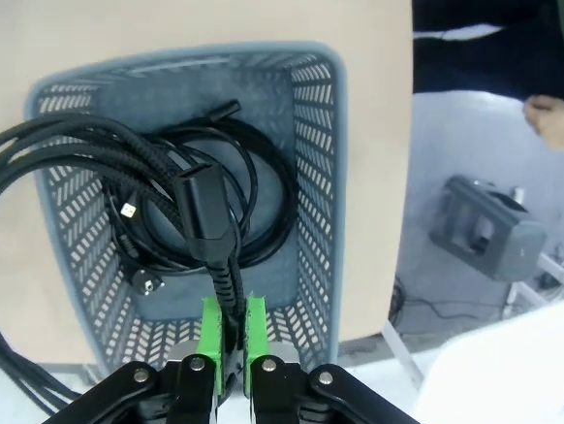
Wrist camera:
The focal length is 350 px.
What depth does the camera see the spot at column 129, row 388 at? Close to 0.084 meters.
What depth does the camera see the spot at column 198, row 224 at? Close to 0.110 meters.
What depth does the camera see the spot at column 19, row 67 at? Close to 0.272 meters.
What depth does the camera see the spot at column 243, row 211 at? Close to 0.361 meters.
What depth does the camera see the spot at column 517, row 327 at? Close to 0.547 meters.
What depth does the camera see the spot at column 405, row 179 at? Close to 0.398 meters.
